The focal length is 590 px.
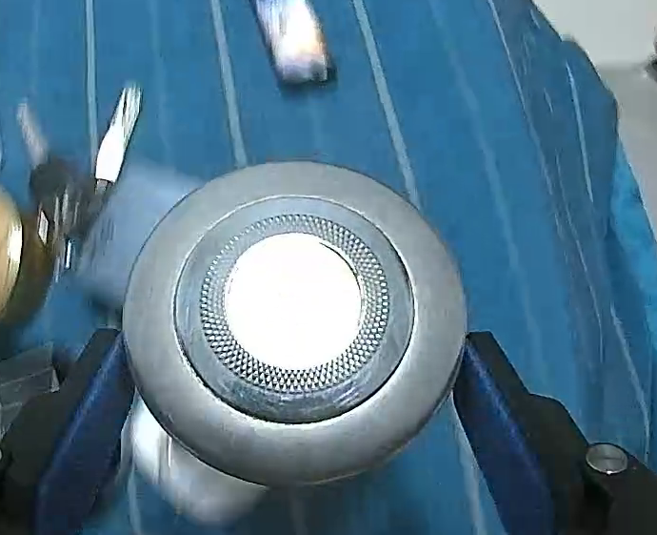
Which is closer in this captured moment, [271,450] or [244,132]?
[271,450]

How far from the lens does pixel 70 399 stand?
91mm

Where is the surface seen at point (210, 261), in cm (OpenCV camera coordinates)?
(-2.2, -0.1, 10.9)

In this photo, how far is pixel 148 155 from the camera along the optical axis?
24.4cm

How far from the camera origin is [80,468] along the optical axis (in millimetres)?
85

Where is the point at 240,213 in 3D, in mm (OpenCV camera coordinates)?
(-17, -10, 113)

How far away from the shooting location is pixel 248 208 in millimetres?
114

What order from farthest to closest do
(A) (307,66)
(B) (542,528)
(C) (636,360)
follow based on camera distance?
(C) (636,360)
(A) (307,66)
(B) (542,528)

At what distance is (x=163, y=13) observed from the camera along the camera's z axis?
0.847ft

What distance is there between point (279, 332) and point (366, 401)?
2.0 cm

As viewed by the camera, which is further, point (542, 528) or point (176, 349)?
point (176, 349)

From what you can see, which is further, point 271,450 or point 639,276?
point 639,276

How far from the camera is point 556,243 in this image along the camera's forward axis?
0.23 m

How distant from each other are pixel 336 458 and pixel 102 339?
0.05m

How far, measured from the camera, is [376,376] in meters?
0.10

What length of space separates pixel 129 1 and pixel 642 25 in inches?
44.07

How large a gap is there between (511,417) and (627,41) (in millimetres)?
1176

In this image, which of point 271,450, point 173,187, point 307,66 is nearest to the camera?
point 271,450

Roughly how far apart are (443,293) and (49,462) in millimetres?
75

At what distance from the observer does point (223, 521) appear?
21.3 cm

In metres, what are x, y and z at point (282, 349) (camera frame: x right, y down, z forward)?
(-0.008, 0.014, 0.102)

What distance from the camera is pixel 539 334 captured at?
0.22 metres

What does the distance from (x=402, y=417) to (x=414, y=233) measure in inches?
1.43
